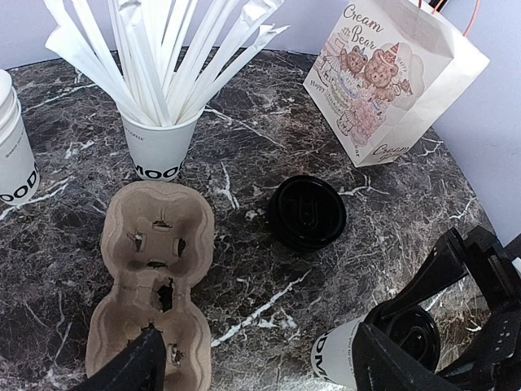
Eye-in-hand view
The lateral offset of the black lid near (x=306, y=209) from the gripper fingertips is 2 inches to the right.
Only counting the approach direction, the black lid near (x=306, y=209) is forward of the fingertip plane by 9 inches.
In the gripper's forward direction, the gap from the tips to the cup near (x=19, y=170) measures 6 inches.
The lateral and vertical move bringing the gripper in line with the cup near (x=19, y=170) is 10 inches to the left and 1 inch up.
